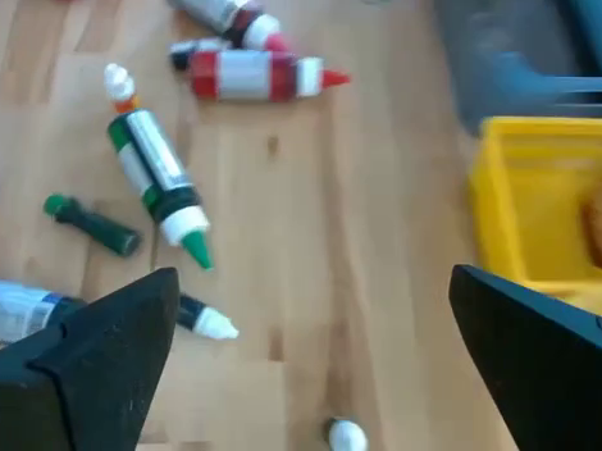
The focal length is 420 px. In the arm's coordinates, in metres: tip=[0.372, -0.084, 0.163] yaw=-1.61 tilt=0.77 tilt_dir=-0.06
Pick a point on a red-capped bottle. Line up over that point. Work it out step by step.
Red-capped bottle: at (249, 74)
Spot straight below the gripper: (296, 353)
Offset right in the image ≈ -0.034 m
Offset up in the image ≈ 0.187 m
Image right, in the arm's axes = (cos(yaw), sin(yaw)) = (cos(-1.61), sin(-1.61)) = (-0.039, -0.999)
Image up, in the arm's axes = (-sin(yaw), cos(yaw)) = (0.999, -0.039)
Move = offset right * image right + offset up * image up = -0.034 * (-0.039, -0.999) + 0.187 * (0.999, -0.039) = (0.188, 0.027) m
New position = tip + move = (0.372, -0.084) + (0.188, 0.027) = (0.560, -0.057) m
Distance to move = sqrt(0.188^2 + 0.027^2) = 0.190 m
Already lined up (within 0.02 m)? 0.190 >= 0.02, so no
